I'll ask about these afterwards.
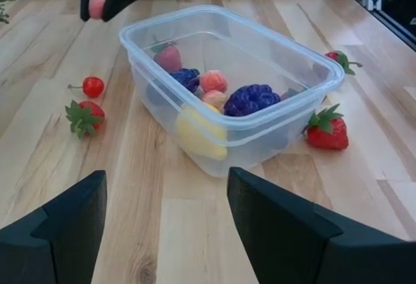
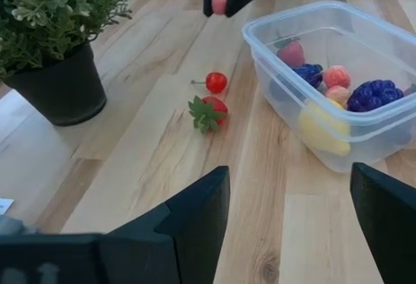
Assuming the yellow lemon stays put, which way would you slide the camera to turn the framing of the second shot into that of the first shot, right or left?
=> right
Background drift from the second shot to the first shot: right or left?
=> left
